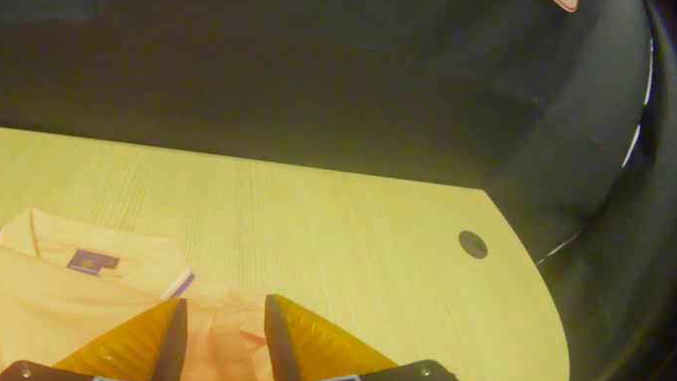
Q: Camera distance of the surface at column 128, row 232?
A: 22.7 centimetres
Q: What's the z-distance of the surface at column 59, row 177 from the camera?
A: 23.9 centimetres
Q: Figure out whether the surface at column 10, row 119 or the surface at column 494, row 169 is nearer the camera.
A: the surface at column 10, row 119
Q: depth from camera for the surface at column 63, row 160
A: 25.6 centimetres
